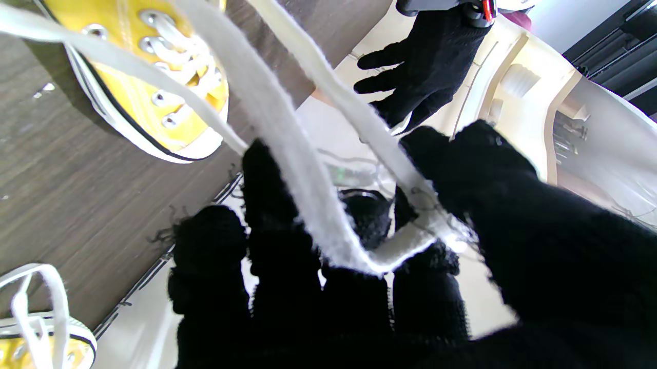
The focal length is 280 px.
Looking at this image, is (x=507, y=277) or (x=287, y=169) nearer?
(x=507, y=277)

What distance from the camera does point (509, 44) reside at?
0.80m

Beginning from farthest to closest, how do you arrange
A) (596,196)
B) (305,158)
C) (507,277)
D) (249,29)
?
(596,196), (249,29), (305,158), (507,277)

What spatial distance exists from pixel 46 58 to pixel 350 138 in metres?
0.48

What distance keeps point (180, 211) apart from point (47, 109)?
0.806 feet

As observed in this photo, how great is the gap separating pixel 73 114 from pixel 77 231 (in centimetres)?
11.2

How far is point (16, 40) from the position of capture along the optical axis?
0.11 meters

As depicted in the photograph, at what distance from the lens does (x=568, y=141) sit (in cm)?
74.4

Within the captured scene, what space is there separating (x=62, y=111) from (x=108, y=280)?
234 millimetres

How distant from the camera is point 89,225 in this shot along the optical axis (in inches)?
8.99

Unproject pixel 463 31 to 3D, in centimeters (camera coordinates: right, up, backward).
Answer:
(11.2, 12.9, -22.7)

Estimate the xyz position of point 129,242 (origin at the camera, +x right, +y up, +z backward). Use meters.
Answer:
(-0.215, -0.059, -0.305)

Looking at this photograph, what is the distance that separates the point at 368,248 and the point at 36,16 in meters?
0.16

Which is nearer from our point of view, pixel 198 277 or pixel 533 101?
pixel 198 277

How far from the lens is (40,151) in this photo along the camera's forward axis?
153 millimetres

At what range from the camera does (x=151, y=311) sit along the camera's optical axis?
14.13 inches

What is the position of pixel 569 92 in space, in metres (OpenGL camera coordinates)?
(0.690, 0.275, -0.784)

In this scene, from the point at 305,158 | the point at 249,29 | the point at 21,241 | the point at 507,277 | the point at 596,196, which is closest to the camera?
the point at 507,277

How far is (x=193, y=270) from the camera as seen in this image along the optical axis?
89mm

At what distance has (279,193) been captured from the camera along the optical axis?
90 mm

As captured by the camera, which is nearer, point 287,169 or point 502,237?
point 502,237

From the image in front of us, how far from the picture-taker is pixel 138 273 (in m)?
0.37

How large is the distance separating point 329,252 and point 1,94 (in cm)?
16.1
